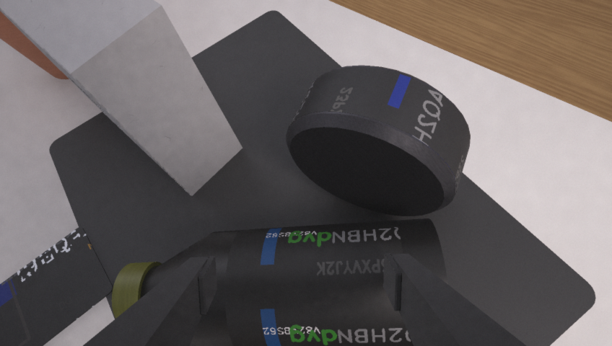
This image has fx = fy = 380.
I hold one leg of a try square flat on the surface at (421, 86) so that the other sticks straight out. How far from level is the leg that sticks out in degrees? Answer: 69°
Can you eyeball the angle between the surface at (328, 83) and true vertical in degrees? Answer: 59°
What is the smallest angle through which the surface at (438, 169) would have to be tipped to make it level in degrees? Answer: 65°
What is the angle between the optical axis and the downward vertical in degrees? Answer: 30°
